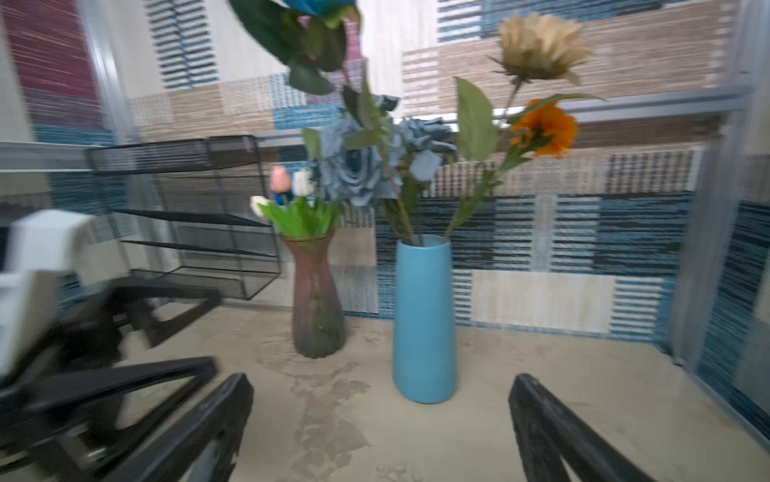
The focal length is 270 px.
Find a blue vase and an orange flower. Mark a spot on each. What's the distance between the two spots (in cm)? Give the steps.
Blue vase: pixel (423, 323), depth ~ 35.9 cm
Orange flower: pixel (546, 121), depth ~ 31.5 cm
Offset in the image plane ~ 27.0 cm
Depth offset = 35.9 - 31.5 = 4.4 cm
Total distance = sqrt(offset in the image plane**2 + depth offset**2) = sqrt(27.0**2 + 4.4**2) = 27.4 cm
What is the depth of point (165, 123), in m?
0.663
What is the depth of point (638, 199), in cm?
46.7
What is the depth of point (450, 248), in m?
0.360
